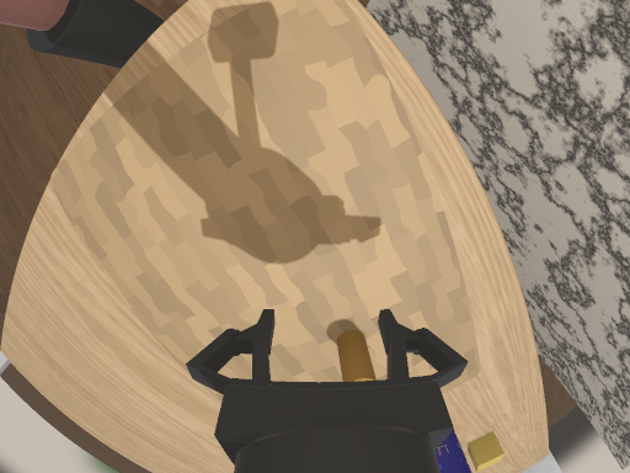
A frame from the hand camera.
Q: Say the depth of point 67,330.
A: 10.5 inches.
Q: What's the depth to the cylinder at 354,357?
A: Close to 9.1 inches.
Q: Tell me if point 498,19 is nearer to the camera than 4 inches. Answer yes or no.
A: no
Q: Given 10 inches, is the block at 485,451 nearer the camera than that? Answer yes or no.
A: no
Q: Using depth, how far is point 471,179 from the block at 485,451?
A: Close to 20.9 inches.
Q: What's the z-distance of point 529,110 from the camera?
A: I'd estimate 13.0 inches.
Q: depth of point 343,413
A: 3.6 inches.
